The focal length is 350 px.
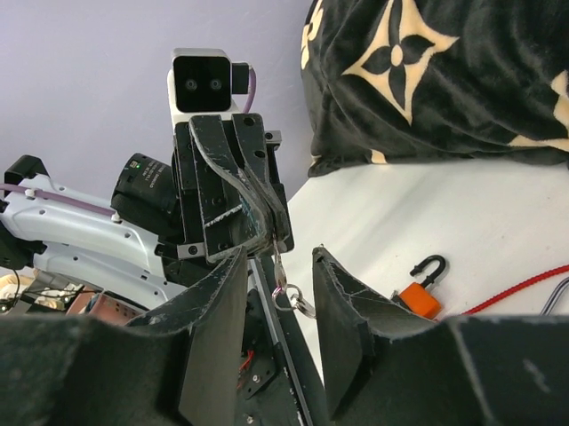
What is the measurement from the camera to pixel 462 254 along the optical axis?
0.386 metres

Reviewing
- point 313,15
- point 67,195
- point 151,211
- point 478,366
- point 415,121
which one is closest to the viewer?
point 478,366

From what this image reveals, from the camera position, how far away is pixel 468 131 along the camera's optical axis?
38.0cm

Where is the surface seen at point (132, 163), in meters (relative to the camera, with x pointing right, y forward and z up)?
(-0.138, 0.315, 0.046)

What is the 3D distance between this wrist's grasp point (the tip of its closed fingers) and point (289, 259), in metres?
0.500

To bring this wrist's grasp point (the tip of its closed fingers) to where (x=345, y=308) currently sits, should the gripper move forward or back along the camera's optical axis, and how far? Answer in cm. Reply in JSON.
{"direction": "back", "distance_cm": 6.7}

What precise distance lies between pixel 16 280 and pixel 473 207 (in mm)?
879

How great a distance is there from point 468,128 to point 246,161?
286 mm

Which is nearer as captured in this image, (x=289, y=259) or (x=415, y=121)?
(x=415, y=121)

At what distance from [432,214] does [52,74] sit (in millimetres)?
675

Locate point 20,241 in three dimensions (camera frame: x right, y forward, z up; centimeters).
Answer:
(-30.1, 39.1, -3.2)

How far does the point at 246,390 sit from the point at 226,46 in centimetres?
60.4

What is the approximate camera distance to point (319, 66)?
1.696 ft

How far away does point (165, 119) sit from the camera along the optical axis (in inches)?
27.26

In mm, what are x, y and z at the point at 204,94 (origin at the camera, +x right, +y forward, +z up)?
(-59, 256, 89)

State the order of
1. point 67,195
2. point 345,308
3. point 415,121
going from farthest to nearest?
1. point 415,121
2. point 67,195
3. point 345,308

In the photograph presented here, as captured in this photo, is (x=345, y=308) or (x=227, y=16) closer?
(x=345, y=308)

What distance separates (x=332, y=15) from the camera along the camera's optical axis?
0.496 m

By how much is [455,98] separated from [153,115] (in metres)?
0.548

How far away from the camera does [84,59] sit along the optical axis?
2.016 ft

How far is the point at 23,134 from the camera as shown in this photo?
2.102 ft

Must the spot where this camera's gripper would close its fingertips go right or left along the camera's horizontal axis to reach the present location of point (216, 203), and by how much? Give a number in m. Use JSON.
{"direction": "left", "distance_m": 0.042}

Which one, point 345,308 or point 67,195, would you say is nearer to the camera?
point 345,308

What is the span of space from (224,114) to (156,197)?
0.102 meters

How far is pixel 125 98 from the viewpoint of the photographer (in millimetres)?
658

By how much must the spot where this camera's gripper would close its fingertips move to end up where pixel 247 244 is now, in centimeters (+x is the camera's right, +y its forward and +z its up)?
(-1.7, 3.1, 0.1)

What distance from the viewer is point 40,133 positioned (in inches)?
25.47
